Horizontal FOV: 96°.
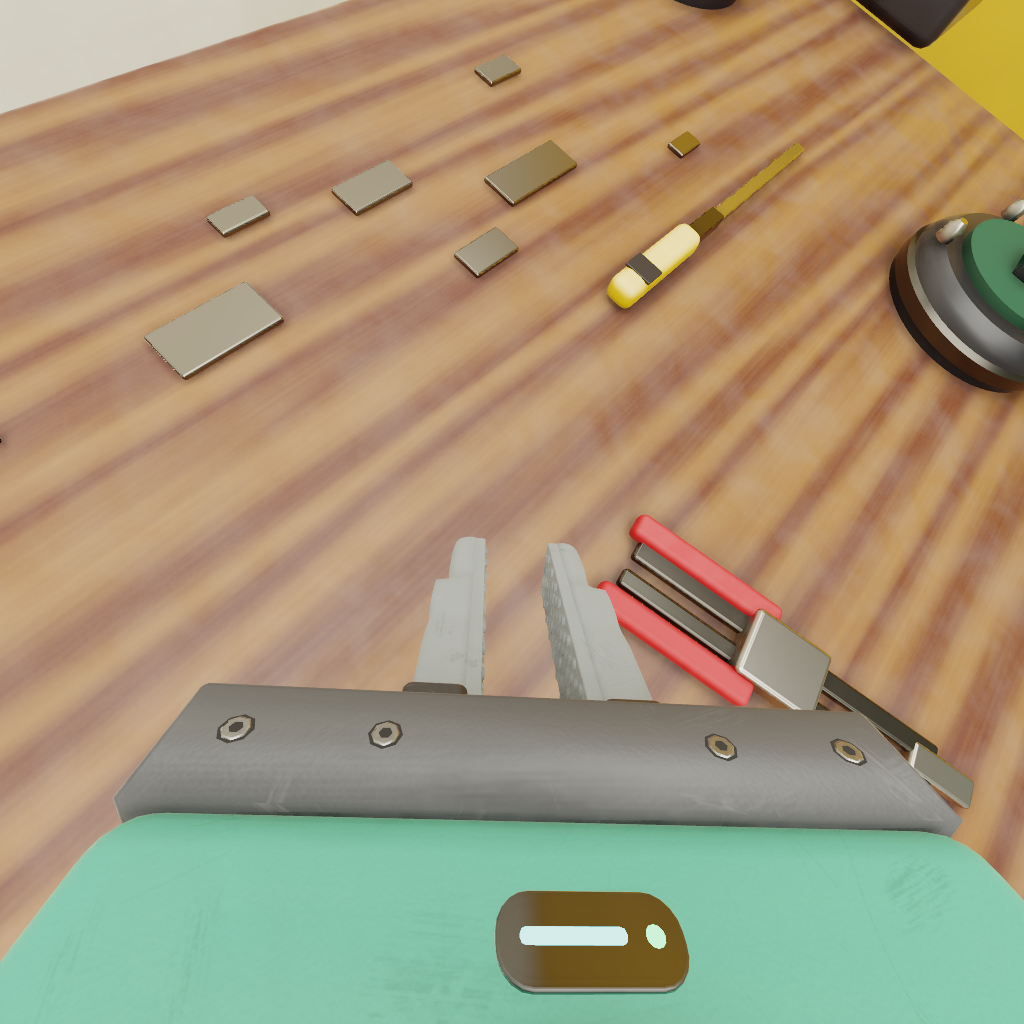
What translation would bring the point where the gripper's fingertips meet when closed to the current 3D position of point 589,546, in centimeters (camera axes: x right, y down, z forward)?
(5.3, 0.5, 15.1)

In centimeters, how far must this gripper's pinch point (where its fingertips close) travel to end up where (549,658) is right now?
14.5

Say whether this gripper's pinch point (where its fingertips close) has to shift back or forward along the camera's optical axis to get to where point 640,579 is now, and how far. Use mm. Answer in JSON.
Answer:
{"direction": "forward", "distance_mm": 143}

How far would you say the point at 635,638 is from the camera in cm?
30.2

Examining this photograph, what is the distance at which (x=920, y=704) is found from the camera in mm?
330

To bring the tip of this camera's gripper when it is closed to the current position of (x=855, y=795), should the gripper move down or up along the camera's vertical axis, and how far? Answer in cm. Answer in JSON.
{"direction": "down", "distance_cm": 2.1}

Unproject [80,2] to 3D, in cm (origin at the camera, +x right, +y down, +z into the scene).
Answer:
(-73.8, -87.1, 78.0)

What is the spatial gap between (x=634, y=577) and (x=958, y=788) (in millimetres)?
259

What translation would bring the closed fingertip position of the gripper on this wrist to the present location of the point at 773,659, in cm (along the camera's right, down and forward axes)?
(17.0, 7.7, 13.4)

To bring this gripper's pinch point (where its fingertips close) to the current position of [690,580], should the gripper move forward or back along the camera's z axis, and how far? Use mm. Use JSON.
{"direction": "forward", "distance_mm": 150}

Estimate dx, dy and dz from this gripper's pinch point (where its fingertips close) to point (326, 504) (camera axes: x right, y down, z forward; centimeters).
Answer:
(-11.8, -2.4, 12.4)

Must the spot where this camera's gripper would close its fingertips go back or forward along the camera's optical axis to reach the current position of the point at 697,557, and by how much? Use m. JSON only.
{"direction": "forward", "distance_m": 0.150}

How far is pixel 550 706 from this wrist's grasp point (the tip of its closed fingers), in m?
0.09

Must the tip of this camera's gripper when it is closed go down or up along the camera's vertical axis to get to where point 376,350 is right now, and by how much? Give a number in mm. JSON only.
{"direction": "up", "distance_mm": 135}

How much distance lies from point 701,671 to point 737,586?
2.55 inches

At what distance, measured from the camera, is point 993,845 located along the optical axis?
1.013 ft

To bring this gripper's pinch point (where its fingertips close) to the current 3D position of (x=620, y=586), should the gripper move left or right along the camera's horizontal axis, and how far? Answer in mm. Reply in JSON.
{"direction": "right", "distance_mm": 72}

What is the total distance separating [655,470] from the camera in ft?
1.13

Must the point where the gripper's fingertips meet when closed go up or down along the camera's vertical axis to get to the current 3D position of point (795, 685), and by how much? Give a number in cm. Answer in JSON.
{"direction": "down", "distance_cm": 9.3}

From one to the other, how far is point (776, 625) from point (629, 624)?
0.338 ft
